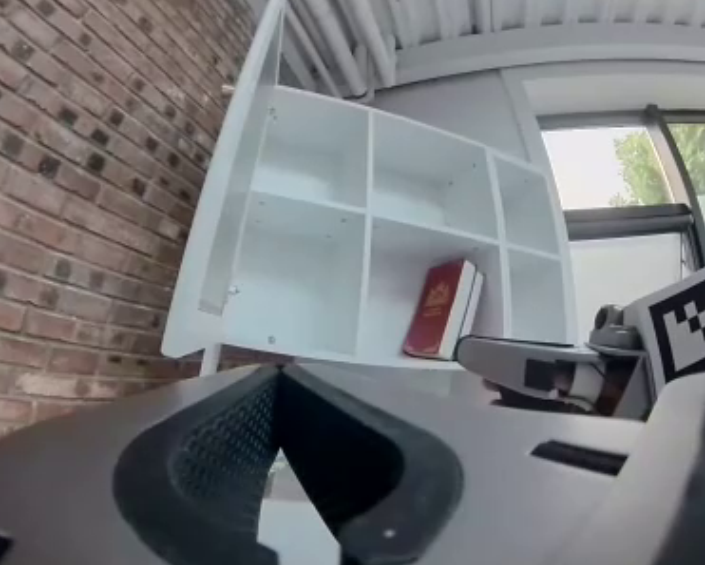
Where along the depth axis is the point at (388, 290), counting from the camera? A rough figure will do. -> Approximately 0.89 metres
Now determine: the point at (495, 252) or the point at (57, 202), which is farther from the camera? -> The point at (495, 252)
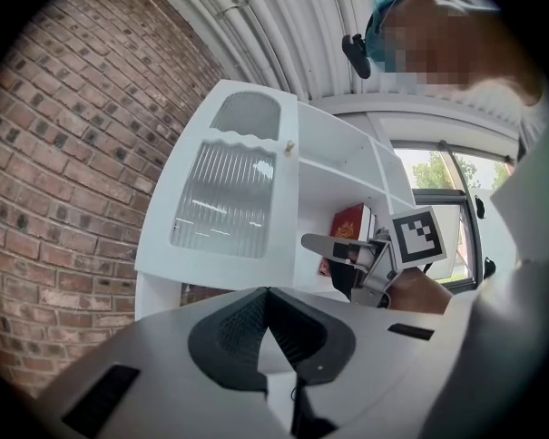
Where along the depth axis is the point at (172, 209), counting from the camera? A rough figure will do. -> Approximately 0.22 metres
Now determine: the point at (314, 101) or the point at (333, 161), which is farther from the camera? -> The point at (314, 101)
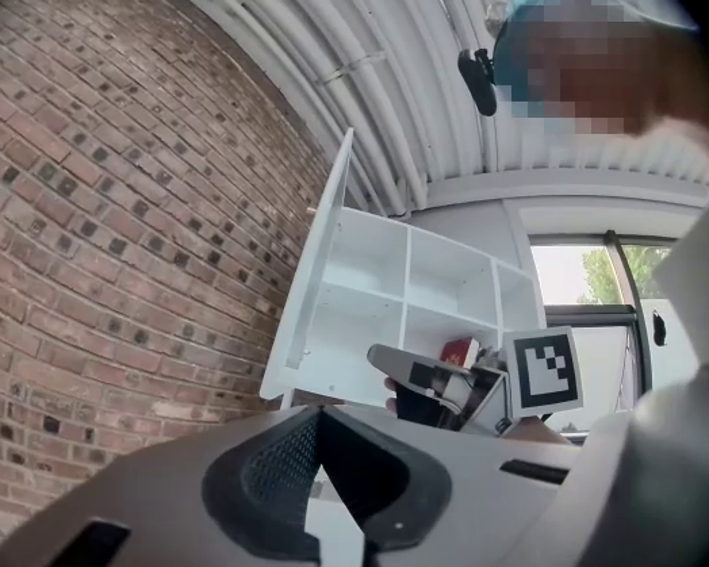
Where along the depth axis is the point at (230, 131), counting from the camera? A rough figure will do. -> Approximately 0.60 metres
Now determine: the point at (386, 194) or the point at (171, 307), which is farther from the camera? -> The point at (386, 194)
